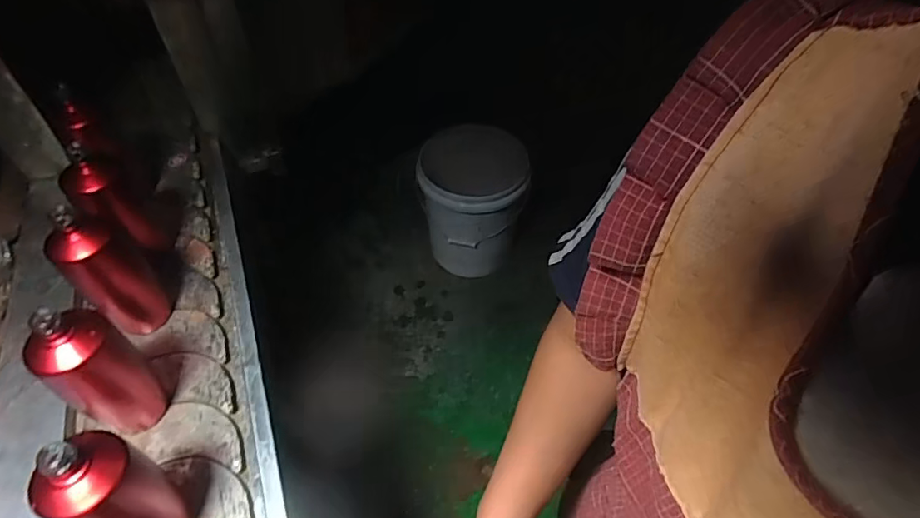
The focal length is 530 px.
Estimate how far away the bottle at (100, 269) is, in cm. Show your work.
Edge pixels: (51, 215), (169, 318)
True span ≈ 20.2 cm
Span in pixels = √((169 - 51)² + (318 - 215)²) = 157 px
Depth = focal length × true span / span in pixels = 530 × 20.2 / 157 = 68.2 cm
